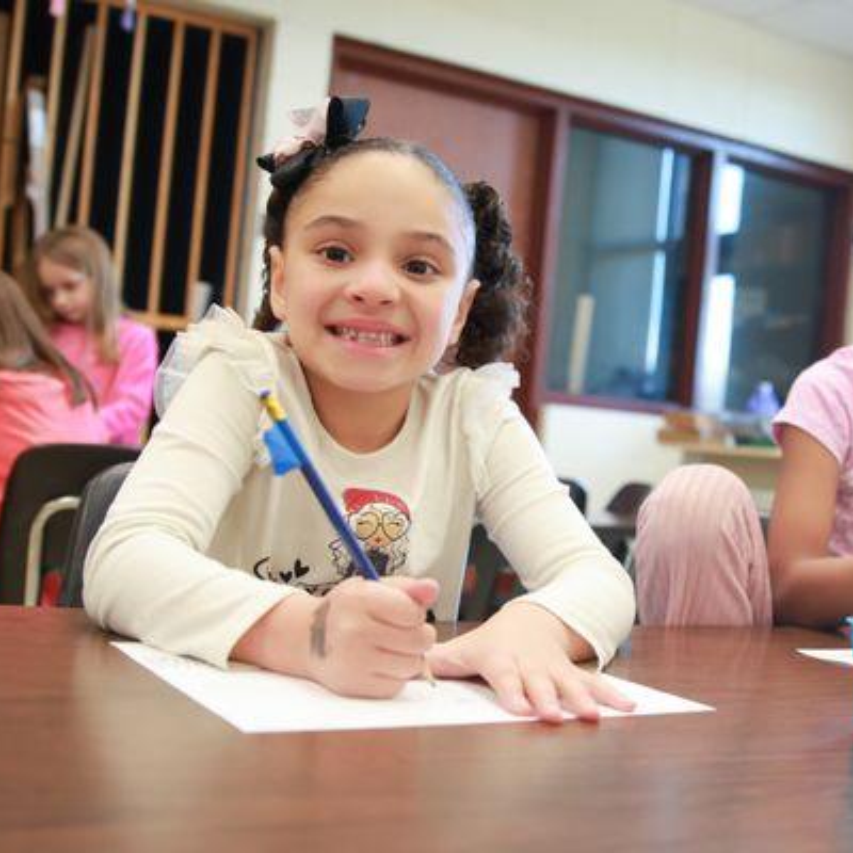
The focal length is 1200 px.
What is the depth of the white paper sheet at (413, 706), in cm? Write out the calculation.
Edges: (138, 665), (711, 710)
Real size: about 33.6 cm
Size in pixels = sqrt((711 - 138)^2 + (710 - 665)^2) = 575 px
Distance from the camera = focal length * real size / size in pixels = 1200 * 33.6 / 575 = 70.1 cm
